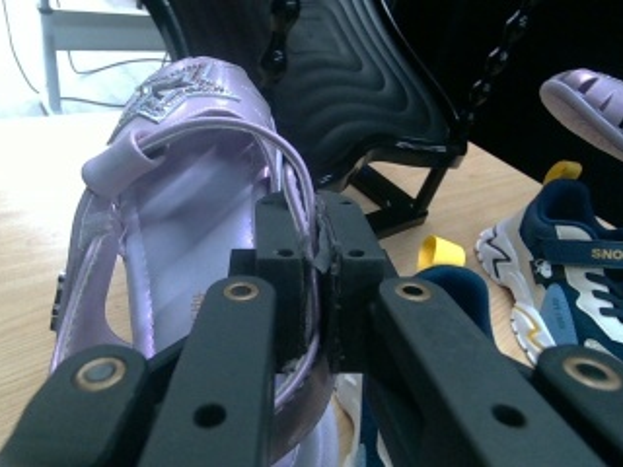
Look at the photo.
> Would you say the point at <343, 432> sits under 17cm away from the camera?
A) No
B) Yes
A) No
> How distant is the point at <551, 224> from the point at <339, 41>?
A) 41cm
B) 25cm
B) 25cm
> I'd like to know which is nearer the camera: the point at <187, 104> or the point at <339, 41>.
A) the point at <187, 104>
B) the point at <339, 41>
A) the point at <187, 104>
